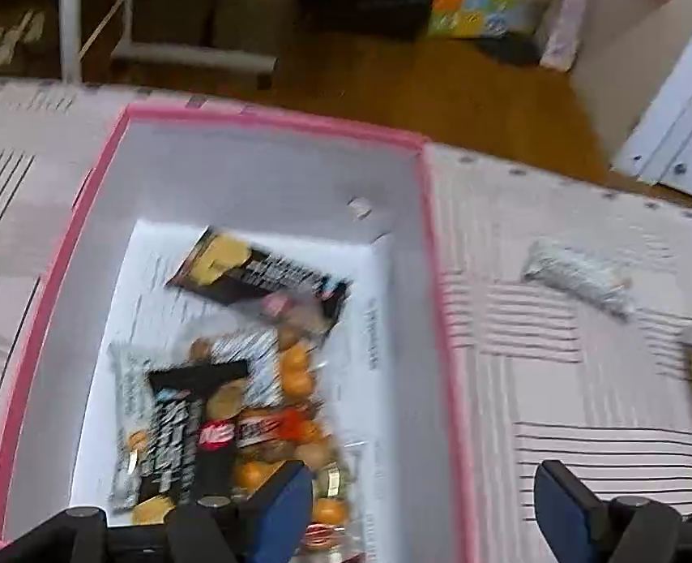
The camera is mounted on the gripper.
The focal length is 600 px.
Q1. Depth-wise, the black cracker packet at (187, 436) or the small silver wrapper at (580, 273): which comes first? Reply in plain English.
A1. The black cracker packet is closest.

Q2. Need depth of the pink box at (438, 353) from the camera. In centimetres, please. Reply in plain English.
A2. 30.6 centimeters or so.

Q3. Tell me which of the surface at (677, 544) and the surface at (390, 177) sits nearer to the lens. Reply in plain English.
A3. The closer one is the surface at (677, 544).

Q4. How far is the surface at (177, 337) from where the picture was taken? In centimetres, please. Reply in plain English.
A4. Looks like 39.2 centimeters.

